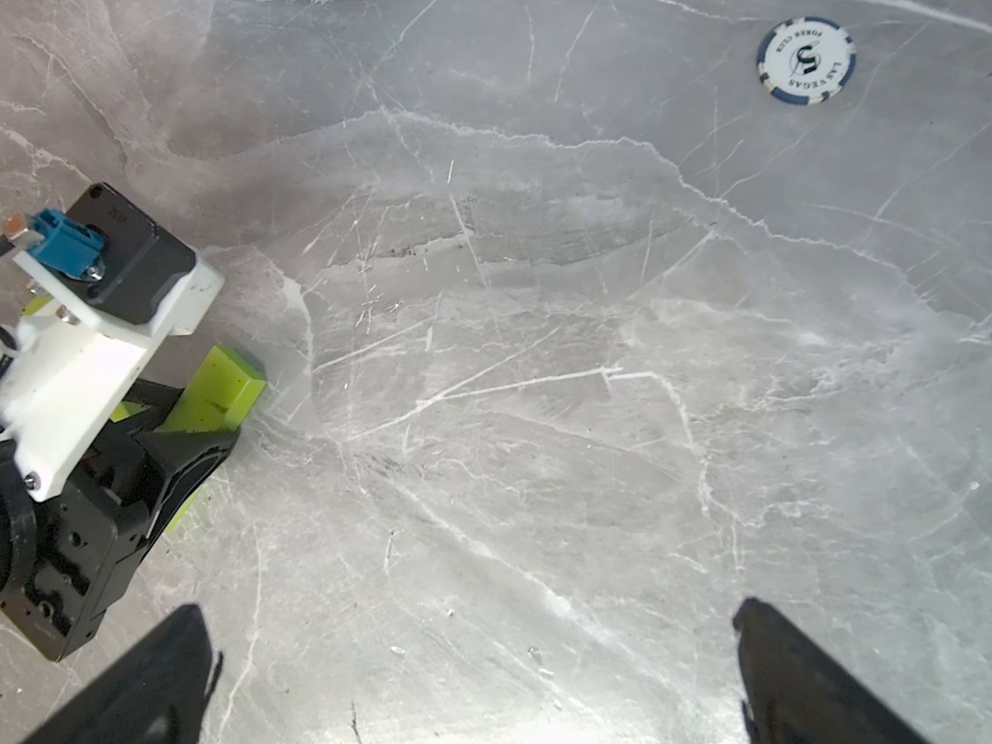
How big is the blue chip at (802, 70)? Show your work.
Actual size ~ 4.0 cm
Edge pixels: (793, 102), (819, 18)
Size in pixels = sqrt((819 - 793)**2 + (102 - 18)**2) = 88 px
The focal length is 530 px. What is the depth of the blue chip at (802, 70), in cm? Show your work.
Distance = focal length * actual size / size in pixels = 530 * 4.0 / 88 = 24.1 cm
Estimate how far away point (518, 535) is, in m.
0.245
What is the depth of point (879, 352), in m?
0.223
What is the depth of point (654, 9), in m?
0.271
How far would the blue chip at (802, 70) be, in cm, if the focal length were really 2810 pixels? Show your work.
Distance = focal length * actual size / size in pixels = 2810 * 4.0 / 88 = 127.7 cm
